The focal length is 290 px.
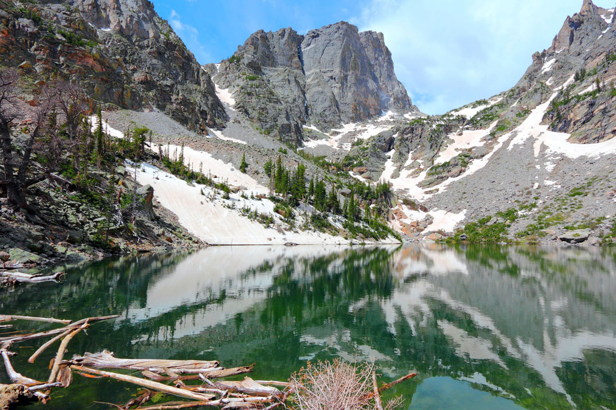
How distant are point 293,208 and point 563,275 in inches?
2288

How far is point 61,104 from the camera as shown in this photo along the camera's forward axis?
97.1 ft

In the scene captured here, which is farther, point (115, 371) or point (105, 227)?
point (105, 227)

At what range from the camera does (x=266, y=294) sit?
18830mm

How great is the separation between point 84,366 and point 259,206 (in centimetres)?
6284

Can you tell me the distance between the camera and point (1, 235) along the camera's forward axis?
68.8ft

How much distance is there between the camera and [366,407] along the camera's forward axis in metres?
6.16

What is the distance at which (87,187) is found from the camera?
1484 inches

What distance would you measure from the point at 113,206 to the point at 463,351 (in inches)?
1624

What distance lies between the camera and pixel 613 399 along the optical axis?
7609 millimetres

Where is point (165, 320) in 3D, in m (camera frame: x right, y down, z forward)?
(-6.23, 5.07, 12.84)

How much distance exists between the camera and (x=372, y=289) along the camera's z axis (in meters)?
21.6

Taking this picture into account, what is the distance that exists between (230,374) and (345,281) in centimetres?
1761

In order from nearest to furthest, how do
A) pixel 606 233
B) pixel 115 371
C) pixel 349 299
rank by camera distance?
pixel 115 371 < pixel 349 299 < pixel 606 233

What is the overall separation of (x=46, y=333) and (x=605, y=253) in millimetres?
70014

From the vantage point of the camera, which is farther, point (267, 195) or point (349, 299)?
point (267, 195)

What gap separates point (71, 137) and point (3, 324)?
3491 centimetres

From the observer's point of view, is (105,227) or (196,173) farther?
(196,173)

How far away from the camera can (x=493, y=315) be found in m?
15.3

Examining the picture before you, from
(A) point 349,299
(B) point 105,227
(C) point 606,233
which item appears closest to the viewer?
(A) point 349,299

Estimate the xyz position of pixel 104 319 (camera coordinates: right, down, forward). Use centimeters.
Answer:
(-852, 483, 1233)

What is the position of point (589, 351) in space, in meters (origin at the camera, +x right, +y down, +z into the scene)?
(10.74, 5.60, 10.84)

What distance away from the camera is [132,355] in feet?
29.9
